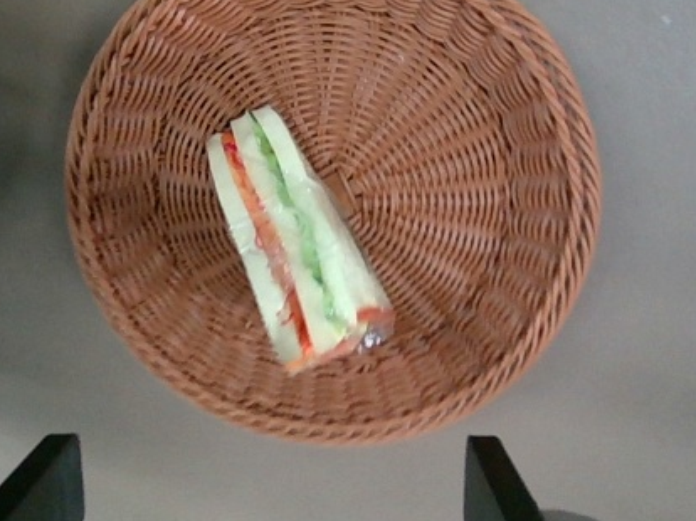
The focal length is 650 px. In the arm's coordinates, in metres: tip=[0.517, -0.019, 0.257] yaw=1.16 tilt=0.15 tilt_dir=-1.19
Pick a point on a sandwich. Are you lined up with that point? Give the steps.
Sandwich: pixel (295, 241)
Spot straight below the gripper: (335, 254)
Gap right in the picture ≈ -0.020 m
Gap up in the picture ≈ 0.004 m
Picture right, in the arm's axes = (cos(yaw), sin(yaw)) = (cos(1.16), sin(1.16)) = (0.399, 0.917)
Picture up, in the arm's axes = (-sin(yaw), cos(yaw)) = (-0.917, 0.399)
Move = gap right × picture right + gap up × picture up = -0.020 × (0.399, 0.917) + 0.004 × (-0.917, 0.399) = (-0.012, -0.017) m
Target = tip + move = (0.517, -0.019) + (-0.012, -0.017) = (0.505, -0.036) m
Length of the move = √((-0.012)² + (-0.017)²) = 0.021 m
Lined up (within 0.02 m)? 0.021 ≥ 0.02, so no
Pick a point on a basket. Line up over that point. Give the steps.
Basket: pixel (491, 142)
Spot straight below the gripper: (335, 254)
Gap right in the picture ≈ 0.084 m
Gap up in the picture ≈ 0.043 m
Picture right, in the arm's axes = (cos(yaw), sin(yaw)) = (cos(1.16), sin(1.16)) = (0.399, 0.917)
Picture up, in the arm's axes = (-sin(yaw), cos(yaw)) = (-0.917, 0.399)
Move = gap right × picture right + gap up × picture up = 0.084 × (0.399, 0.917) + 0.043 × (-0.917, 0.399) = (-0.006, 0.094) m
Target = tip + move = (0.517, -0.019) + (-0.006, 0.094) = (0.511, 0.075) m
Length of the move = √((-0.006)² + 0.094²) = 0.094 m
Already lined up (within 0.02 m)? 0.094 ≥ 0.02, so no
